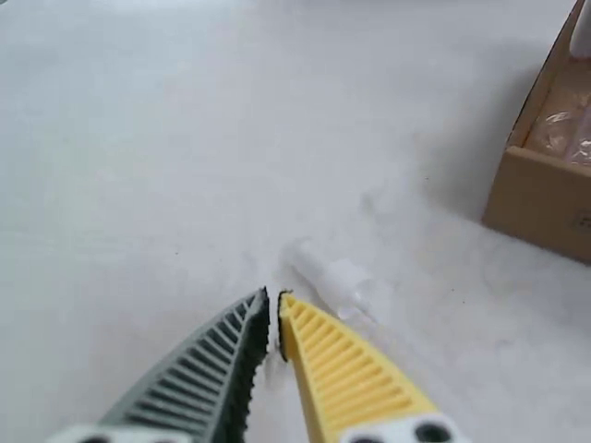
Prompt: Looking at this photo, is the spot at pixel [143, 76] or the spot at pixel [550, 386] farther from where the picture was taken?
A) the spot at pixel [143, 76]
B) the spot at pixel [550, 386]
Response: A

Prompt: When you look at this photo, can you tell me which of the two, the spot at pixel [350, 18] or the spot at pixel [141, 226], is positioned farther away from the camera that took it?
A) the spot at pixel [350, 18]
B) the spot at pixel [141, 226]
Response: A

Prompt: How far off is the spot at pixel [507, 392] from whoever took this picture?
A) 0.06 m
B) 0.09 m
C) 0.16 m
Response: C

Prompt: Along the viewing direction, how far away is the spot at pixel [221, 273]?
A) 0.08 m
B) 0.20 m
C) 0.05 m
D) 0.13 m
Response: B

Prompt: How far apart are the spot at pixel [467, 50] and the spot at pixel [507, 392] in real space, point to point?
A) 0.20 m
B) 0.39 m
Response: A

Prompt: How far into the scene is the spot at pixel [467, 50], counting from the camera?
A) 0.95 m
B) 0.26 m
C) 0.50 m
Response: B

Prompt: Q: distance between the spot at pixel [141, 226] and the spot at pixel [550, 386]?
A) 0.37 m
B) 0.19 m
Response: B

